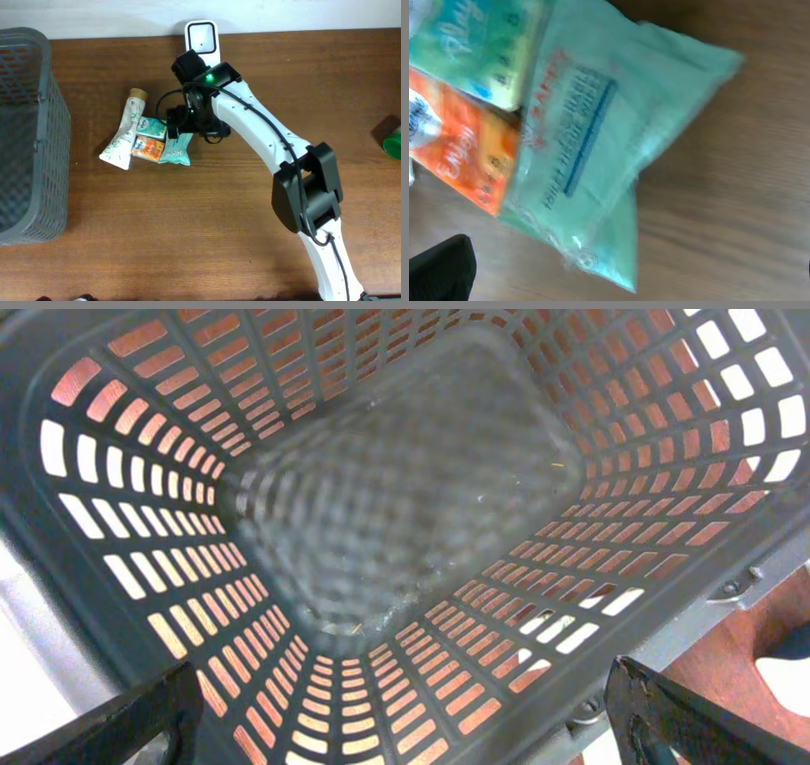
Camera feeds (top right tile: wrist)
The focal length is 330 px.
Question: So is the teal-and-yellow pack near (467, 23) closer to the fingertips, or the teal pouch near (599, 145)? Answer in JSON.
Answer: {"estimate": "teal pouch"}

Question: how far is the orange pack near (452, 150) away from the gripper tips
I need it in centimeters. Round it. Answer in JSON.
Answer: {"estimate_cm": 12}

